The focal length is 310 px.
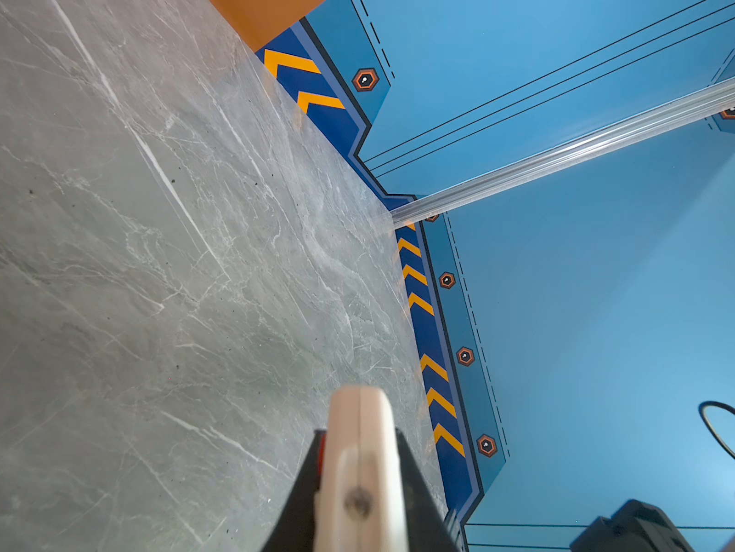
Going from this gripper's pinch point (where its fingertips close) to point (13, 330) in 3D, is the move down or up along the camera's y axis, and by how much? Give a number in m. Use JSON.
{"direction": "up", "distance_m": 0.024}

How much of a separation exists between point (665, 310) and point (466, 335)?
410 millimetres

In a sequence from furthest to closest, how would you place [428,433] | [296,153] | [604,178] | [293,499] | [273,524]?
[604,178]
[428,433]
[296,153]
[273,524]
[293,499]

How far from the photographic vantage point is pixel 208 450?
0.743ft

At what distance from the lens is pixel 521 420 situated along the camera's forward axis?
0.744 m

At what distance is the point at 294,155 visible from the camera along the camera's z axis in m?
0.453

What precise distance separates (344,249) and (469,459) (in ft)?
1.943

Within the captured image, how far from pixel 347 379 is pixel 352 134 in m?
0.457

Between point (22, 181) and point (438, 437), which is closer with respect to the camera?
point (22, 181)

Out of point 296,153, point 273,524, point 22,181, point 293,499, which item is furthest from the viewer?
point 296,153

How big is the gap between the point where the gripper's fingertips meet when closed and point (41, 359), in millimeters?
175

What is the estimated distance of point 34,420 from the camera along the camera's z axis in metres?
0.148

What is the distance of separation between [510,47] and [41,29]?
598 mm

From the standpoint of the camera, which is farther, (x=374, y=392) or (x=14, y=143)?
(x=14, y=143)

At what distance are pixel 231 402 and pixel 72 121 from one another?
0.215 m

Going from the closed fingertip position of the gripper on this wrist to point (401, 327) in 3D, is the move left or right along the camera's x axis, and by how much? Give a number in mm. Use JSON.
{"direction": "right", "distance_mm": 82}

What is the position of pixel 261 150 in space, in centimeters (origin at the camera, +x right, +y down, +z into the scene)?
(-13.3, -14.7, 37.9)

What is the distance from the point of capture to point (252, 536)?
0.797 feet

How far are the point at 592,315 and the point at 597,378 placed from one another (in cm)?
12.9

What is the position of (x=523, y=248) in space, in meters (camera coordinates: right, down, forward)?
(0.405, -0.069, 0.813)

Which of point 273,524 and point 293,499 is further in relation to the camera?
point 273,524

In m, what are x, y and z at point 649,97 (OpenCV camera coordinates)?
(0.610, -0.361, 0.680)

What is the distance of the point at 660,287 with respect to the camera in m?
0.686

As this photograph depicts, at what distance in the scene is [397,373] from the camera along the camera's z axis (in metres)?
0.620

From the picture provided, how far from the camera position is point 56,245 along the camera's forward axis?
171 mm

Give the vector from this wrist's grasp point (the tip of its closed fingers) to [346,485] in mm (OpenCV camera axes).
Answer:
(0, -13, -37)

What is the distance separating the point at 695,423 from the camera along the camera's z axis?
626mm
